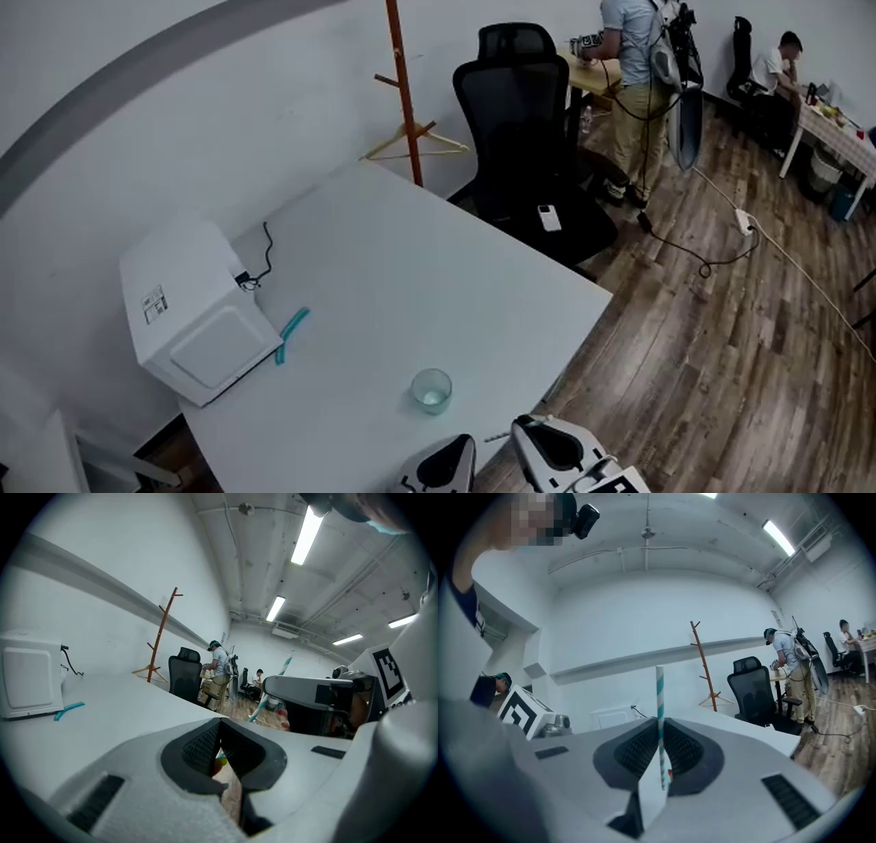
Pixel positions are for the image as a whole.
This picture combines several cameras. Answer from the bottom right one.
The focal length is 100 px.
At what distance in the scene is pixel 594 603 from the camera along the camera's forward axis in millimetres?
1179

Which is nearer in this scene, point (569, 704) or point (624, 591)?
point (569, 704)

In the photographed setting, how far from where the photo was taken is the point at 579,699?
106.9 centimetres

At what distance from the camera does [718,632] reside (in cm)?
131.0

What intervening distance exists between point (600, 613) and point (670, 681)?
1.277 meters

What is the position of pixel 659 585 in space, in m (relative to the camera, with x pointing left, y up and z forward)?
(0.026, 1.252, 1.352)

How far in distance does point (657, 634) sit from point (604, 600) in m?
0.942

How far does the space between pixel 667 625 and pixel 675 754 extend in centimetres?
130.2

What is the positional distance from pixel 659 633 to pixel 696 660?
0.605 meters

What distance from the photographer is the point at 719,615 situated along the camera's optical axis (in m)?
1.380

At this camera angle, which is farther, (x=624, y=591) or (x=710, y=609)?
(x=710, y=609)

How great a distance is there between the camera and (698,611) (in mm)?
1340

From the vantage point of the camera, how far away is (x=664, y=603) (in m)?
1.295

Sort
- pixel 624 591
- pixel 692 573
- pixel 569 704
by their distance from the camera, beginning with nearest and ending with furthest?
pixel 569 704
pixel 624 591
pixel 692 573

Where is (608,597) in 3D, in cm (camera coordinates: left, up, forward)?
(73.4, 97.9, 121.9)

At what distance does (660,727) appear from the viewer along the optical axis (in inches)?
3.91

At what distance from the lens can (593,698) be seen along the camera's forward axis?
3.596ft
